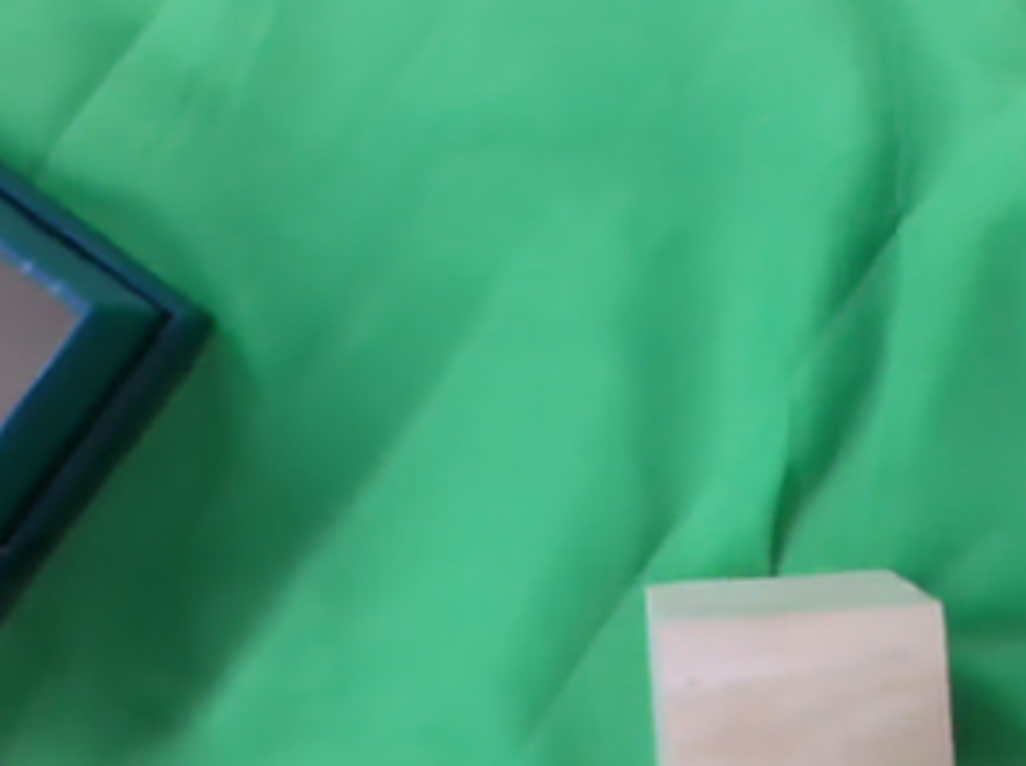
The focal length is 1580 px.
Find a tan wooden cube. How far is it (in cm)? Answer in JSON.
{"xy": [796, 659], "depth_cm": 32.9}
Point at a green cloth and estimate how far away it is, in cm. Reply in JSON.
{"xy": [961, 187], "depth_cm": 38.4}
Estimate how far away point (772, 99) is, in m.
0.39
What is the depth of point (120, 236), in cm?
38.9
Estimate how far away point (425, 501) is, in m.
0.39
